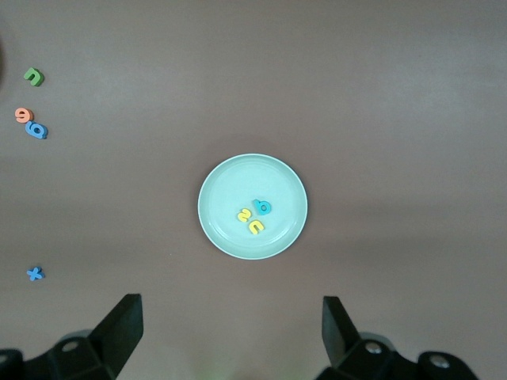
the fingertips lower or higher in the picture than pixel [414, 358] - higher
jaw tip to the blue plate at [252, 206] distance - 41.3 centimeters
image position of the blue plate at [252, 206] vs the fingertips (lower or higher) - higher
